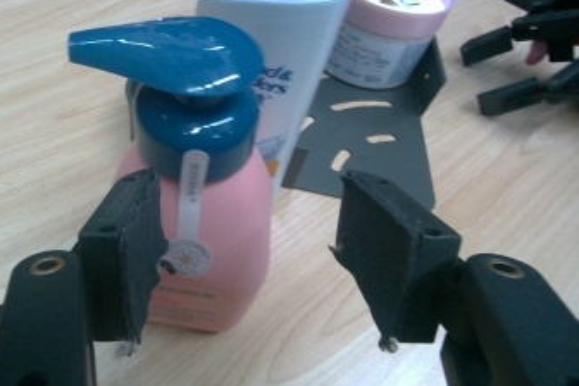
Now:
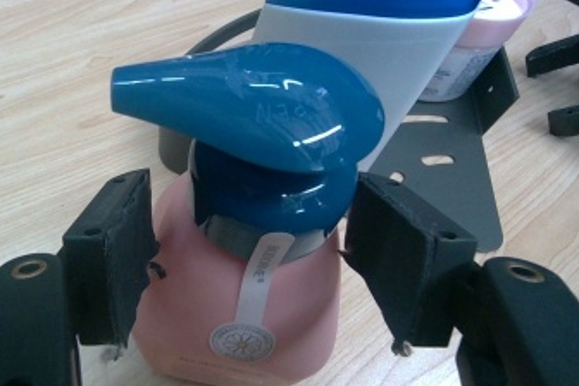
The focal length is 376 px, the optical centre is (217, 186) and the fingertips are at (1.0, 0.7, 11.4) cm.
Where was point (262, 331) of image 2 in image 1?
[200, 246]
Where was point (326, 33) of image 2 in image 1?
[241, 15]
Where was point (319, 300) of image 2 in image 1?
[246, 220]
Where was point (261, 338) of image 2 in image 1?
[199, 252]
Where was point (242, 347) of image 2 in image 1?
[185, 262]
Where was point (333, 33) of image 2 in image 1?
[246, 14]
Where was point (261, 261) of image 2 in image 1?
[189, 180]
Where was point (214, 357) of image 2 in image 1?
[169, 281]
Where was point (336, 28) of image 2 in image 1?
[248, 10]
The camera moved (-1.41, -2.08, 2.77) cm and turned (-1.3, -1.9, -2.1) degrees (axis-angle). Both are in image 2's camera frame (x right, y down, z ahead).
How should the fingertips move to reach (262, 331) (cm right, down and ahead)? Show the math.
In image 1: (200, 246)
Lens distortion: small
Without the rotation = (200, 246) rotated by (1.3, 1.9, 2.1) degrees = (210, 237)
Shift in y = 237 - 331 = -94 px
Pixels from centre = 237 - 186 = 51 px
Depth = (focal length * move down - pixels from centre * move ahead) / shift = (376 * (-2.08) - 51 * 2.77) / (-94) = (-782.08 - 141.27) / (-94) = -923.35 / (-94) = 9.8 cm
Right of the camera = (x - centre x) * depth / focal length = (262 - 217) * 9.8 / 376 = 1.2 cm
Down from the camera = (y - centre y) * depth / focal length = (331 - 186) * 9.8 / 376 = 3.8 cm
Offset = (right, down, depth) - fingertips = (1.2, 3.8, 9.8) - (1.0, 0.7, 11.4) = (0.2, 3.1, -1.6) cm
Would the fingertips close on that exact spot? no
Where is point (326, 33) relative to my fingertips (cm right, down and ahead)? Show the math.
In image 1: (241, 15)
Lens distortion: small
Without the rotation = (241, 15) rotated by (1.3, 1.9, 2.1) degrees = (260, 5)
Shift in x = 260 - 326 = -66 px
Pixels from centre = 260 - 217 = 43 px
Depth = (focal length * move right - pixels from centre * move ahead) / shift = (376 * (-1.41) - 43 * 2.77) / (-66) = (-530.16 - 119.11) / (-66) = -649.27 / (-66) = 9.8 cm
Right of the camera = (x - centre x) * depth / focal length = (326 - 217) * 9.8 / 376 = 2.8 cm
Down from the camera = (y - centre y) * depth / focal length = (33 - 186) * 9.8 / 376 = -4.0 cm
Offset = (right, down, depth) - fingertips = (2.8, -4.0, 9.8) - (1.0, 0.7, 11.4) = (1.8, -4.7, -1.6) cm
Would the fingertips close on that exact spot? no
